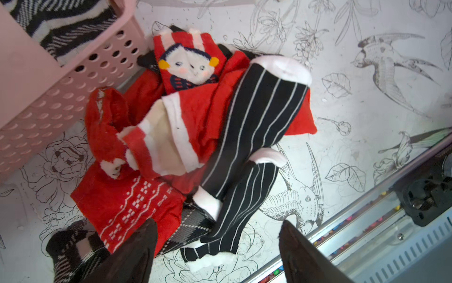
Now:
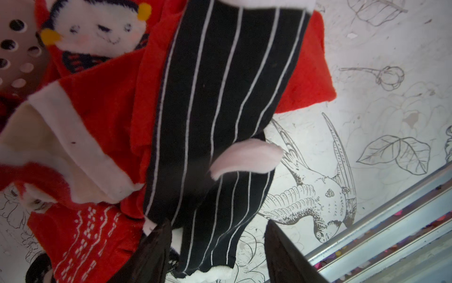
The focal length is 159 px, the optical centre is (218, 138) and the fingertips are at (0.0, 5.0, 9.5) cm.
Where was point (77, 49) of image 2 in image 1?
[179, 75]
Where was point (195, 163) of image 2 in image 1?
[241, 154]
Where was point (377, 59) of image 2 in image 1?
[337, 116]
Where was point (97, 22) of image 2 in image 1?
[189, 62]
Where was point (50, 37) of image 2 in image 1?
[165, 65]
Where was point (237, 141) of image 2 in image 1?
[263, 147]
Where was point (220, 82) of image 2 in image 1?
[263, 111]
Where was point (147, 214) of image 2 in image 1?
[203, 185]
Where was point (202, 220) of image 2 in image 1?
[236, 194]
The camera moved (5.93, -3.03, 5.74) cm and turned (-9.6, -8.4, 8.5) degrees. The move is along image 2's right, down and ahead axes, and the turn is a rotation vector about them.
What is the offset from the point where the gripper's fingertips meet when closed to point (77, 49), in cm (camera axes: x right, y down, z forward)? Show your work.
Match in image 1: (179, 75)
Lens distortion: small
Corrected for the turn = (179, 75) rotated by (9.6, 8.4, -8.5) degrees = (190, 50)
Disparity in x = 190 − 77 = 113 px
Pixels from centre = 190 − 218 = -28 px
Depth = (focal length × move right − pixels from centre × move ahead) ÷ disparity = (159 × 5.93 − (-28) × 5.74) ÷ 113 = (942.87 − (-160.72)) ÷ 113 = 1103.59 ÷ 113 = 9.8 cm
Right of the camera ≈ -8.7 cm
Down from the camera ≈ -5.1 cm
Offset = (right, down, depth) − fingertips = (-8.7, -5.1, 9.8) − (0.0, 5.0, 9.5) = (-8.7, -10.1, 0.3) cm
Between the fingers? no
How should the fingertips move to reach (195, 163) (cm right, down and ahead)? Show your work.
Match in image 1: (241, 154)
Lens distortion: small
Corrected for the turn = (241, 154) rotated by (9.6, 8.4, -8.5) degrees = (266, 122)
Disparity in x = 266 − 195 = 71 px
Pixels from centre = 266 − 218 = 48 px
Depth = (focal length × move right − pixels from centre × move ahead) ÷ disparity = (159 × 5.93 − 48 × 5.74) ÷ 71 = (942.87 − 275.52) ÷ 71 = 667.35 ÷ 71 = 9.4 cm
Right of the camera = (x − centre x) × depth ÷ focal length = (195 − 218) × 9.4 ÷ 159 = -1.4 cm
Down from the camera = (y − centre y) × depth ÷ focal length = (163 − 138) × 9.4 ÷ 159 = 1.5 cm
Offset = (right, down, depth) − fingertips = (-1.4, 1.5, 9.4) − (0.0, 5.0, 9.5) = (-1.4, -3.5, -0.1) cm
Between the fingers? no
